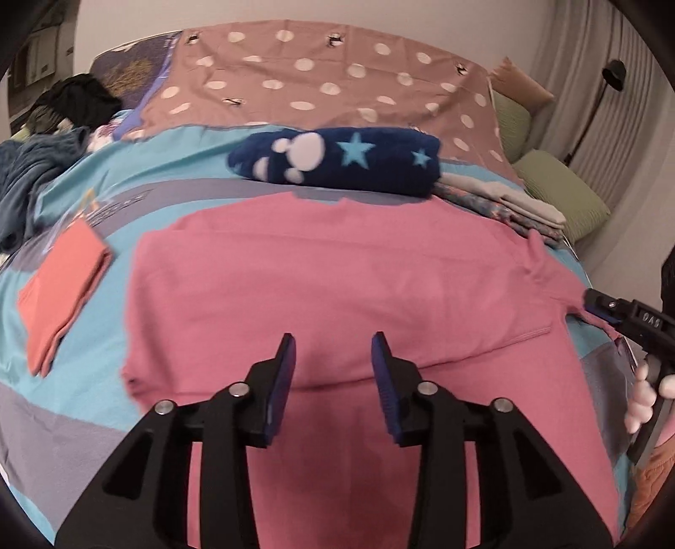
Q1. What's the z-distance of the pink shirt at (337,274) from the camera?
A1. 20.5 centimeters

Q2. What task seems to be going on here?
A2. Folding clothes on a bed

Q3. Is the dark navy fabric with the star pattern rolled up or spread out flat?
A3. The dark navy fabric is rolled up.

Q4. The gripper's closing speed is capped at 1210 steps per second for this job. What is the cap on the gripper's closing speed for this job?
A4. The closing speed is capped at 1210 steps per second.

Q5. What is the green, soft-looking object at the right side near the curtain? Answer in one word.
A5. Pillow

